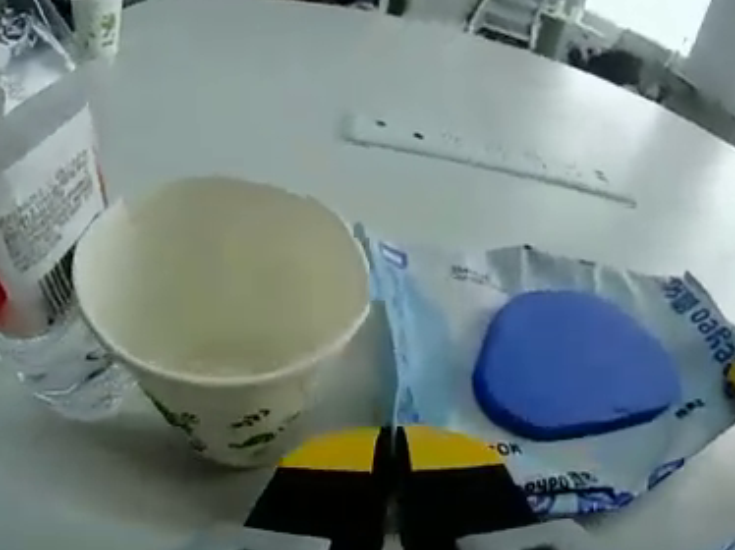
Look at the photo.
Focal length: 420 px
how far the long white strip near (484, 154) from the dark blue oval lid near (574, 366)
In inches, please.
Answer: 9.4
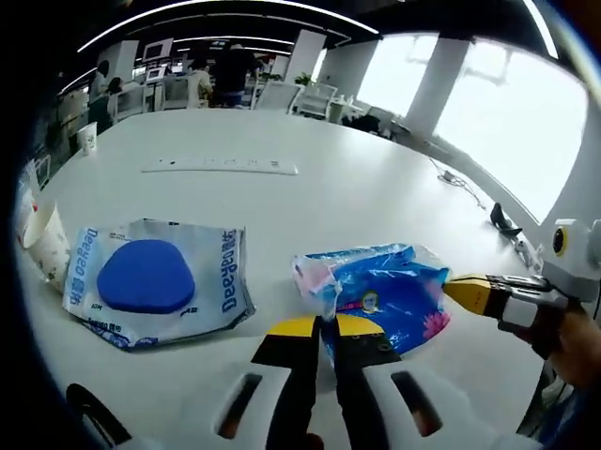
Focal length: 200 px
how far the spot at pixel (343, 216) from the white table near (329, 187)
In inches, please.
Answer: 3.0
